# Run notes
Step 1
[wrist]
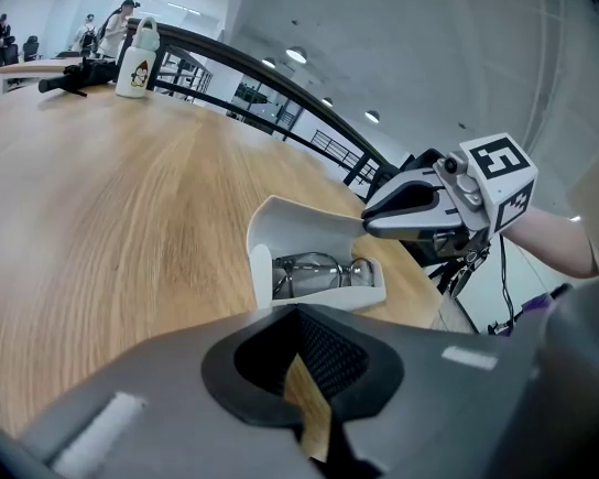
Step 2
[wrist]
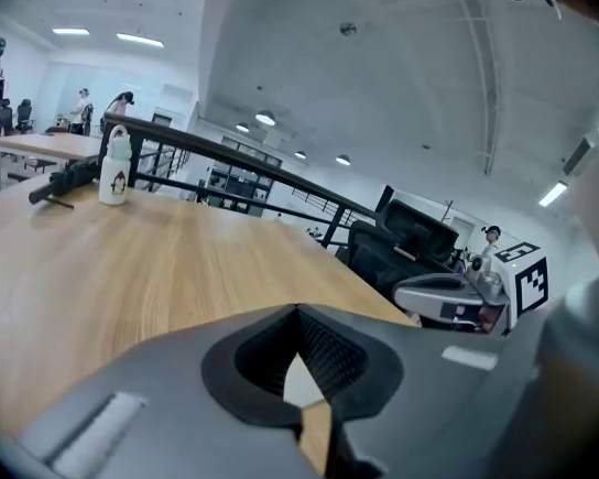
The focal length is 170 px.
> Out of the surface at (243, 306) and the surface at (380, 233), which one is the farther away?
surface at (380, 233)
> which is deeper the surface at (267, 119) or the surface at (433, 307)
surface at (267, 119)
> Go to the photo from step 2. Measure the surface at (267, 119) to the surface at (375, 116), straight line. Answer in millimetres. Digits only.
2769
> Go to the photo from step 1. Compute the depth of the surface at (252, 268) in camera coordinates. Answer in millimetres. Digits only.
137
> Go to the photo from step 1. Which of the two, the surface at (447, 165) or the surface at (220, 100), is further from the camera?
surface at (220, 100)
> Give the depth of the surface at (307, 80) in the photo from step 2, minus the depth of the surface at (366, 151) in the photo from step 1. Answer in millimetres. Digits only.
1668
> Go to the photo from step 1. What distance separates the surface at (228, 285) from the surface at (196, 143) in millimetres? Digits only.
272
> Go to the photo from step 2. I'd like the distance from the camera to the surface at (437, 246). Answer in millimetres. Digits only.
520
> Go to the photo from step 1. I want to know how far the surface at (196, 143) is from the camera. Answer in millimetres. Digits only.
237
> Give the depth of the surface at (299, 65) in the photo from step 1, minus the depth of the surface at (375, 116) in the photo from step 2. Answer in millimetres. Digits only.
630
